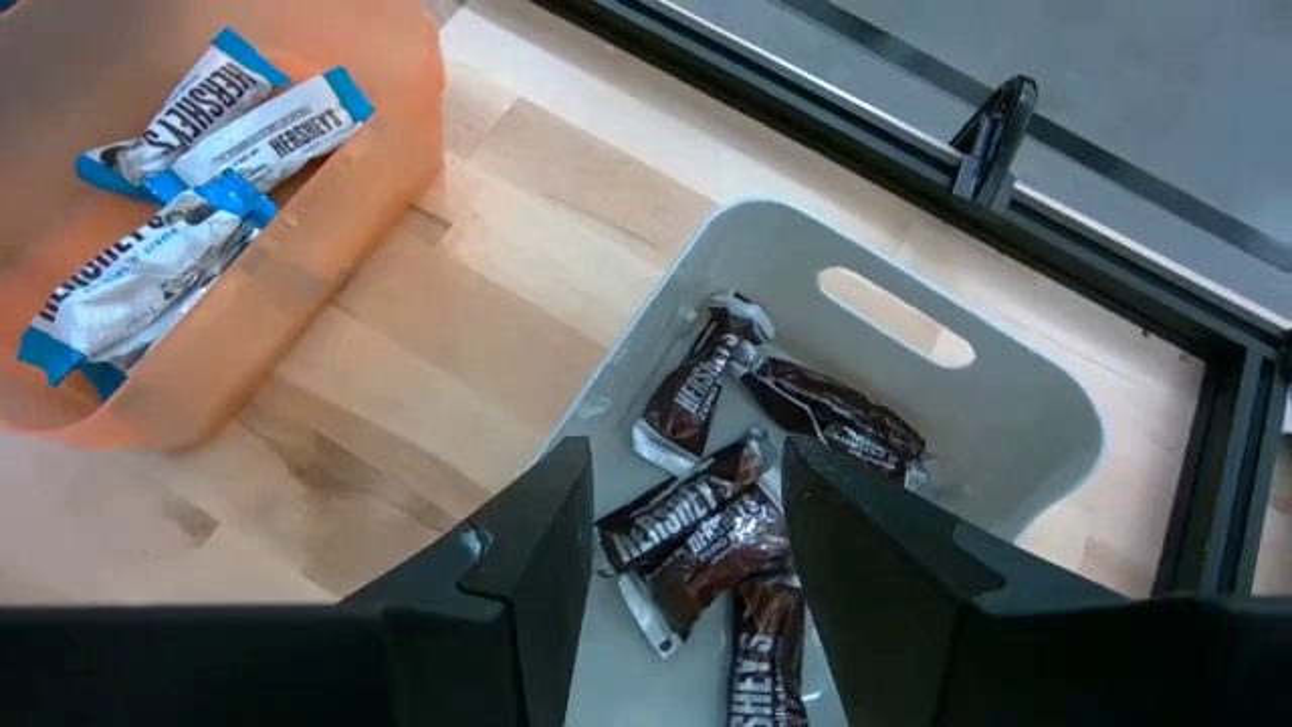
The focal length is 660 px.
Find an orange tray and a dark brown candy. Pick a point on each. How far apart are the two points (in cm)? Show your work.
Orange tray: pixel (105, 53), depth: about 24.9 cm
Dark brown candy: pixel (770, 612), depth: about 22.9 cm
Difference in the image plane: about 32.3 cm
Depth difference = 24.9 - 22.9 = 2.0 cm
Distance = sqrt(difference in the image plane^2 + depth difference^2) = sqrt(32.3^2 + 2.0^2) = 32.4 cm
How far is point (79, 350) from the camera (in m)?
0.21
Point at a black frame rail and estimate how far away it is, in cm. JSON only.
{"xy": [1236, 340], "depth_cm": 27.9}
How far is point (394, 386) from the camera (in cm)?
25.8
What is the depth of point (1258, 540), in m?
0.25
